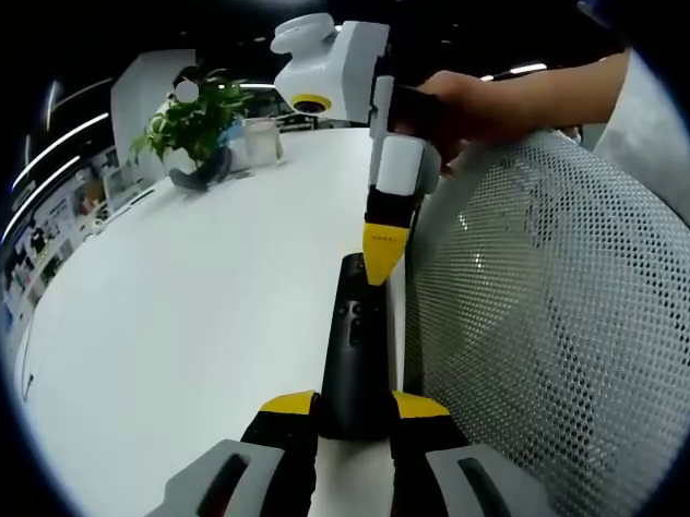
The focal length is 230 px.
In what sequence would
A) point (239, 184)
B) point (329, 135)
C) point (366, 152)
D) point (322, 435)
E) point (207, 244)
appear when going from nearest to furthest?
point (322, 435) → point (207, 244) → point (239, 184) → point (366, 152) → point (329, 135)

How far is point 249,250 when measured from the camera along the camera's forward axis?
25.1 centimetres

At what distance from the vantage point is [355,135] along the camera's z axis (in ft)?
2.95

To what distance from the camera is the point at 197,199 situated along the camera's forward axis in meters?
0.43

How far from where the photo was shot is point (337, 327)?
13.7 centimetres

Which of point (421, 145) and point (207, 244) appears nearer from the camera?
point (421, 145)

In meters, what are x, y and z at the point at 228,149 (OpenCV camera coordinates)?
(-0.309, -0.292, 0.509)

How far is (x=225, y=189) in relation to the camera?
1.464 feet

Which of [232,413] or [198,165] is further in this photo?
[198,165]

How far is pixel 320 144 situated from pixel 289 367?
78.6 cm

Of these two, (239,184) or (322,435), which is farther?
(239,184)

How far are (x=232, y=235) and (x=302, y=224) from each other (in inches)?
3.88

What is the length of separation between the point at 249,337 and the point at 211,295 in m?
0.07

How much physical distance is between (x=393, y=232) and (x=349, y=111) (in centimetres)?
9.0

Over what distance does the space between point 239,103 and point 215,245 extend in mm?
483

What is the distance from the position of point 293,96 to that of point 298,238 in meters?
0.17

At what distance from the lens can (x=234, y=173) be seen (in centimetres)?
54.8

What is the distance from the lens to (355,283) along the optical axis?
159mm

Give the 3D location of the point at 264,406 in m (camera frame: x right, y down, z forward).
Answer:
(-0.035, 0.062, 0.079)

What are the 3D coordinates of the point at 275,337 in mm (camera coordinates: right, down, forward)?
(-52, 58, 159)

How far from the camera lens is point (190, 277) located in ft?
0.72

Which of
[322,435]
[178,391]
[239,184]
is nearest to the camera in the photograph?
[322,435]

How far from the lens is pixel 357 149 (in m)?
0.64
